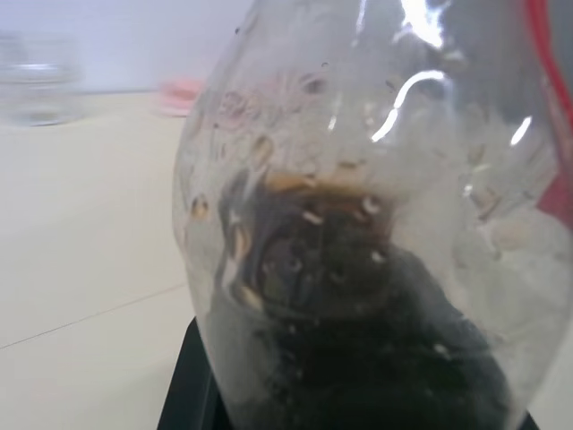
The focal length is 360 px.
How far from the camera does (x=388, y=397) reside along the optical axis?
6.4 cm

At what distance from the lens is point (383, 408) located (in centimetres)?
6.6

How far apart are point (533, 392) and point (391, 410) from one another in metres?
0.14

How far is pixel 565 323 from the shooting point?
0.590 feet

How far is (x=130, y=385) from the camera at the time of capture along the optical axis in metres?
0.14

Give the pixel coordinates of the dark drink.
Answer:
[358,367]

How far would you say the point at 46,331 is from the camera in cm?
16.1

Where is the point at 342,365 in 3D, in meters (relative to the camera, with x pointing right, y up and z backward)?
(0.012, -0.031, -0.073)

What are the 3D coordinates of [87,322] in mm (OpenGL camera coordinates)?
(-96, -50, -169)

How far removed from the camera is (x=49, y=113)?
1.311 ft

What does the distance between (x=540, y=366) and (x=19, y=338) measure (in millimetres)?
258

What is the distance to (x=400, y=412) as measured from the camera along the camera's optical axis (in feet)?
0.20

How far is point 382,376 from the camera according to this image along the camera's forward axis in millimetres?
69
